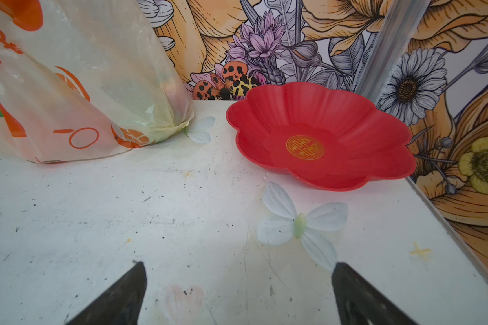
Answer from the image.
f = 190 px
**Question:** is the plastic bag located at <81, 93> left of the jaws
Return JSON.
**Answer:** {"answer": true}

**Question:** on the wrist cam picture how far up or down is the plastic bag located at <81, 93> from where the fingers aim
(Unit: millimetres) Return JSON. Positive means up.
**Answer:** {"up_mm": 60}

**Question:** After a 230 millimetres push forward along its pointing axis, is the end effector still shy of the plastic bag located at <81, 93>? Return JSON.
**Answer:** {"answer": false}

